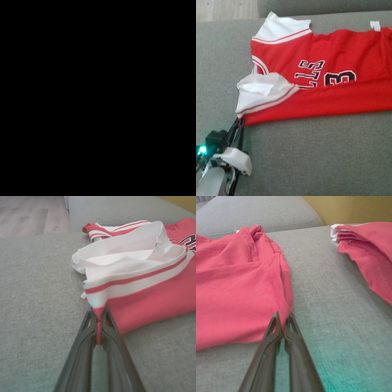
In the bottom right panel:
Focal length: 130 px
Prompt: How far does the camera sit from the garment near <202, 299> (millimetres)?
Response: Estimated at 117 mm.

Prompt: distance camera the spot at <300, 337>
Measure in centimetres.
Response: It's about 7.7 cm away.

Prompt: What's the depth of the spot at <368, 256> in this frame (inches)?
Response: I'd say 5.2 in.

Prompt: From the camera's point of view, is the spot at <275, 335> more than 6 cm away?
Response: Yes.

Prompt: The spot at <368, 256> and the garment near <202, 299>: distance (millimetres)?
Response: Somewhere around 159 mm.

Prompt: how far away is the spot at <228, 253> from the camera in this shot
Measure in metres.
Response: 0.174 m, roughly.

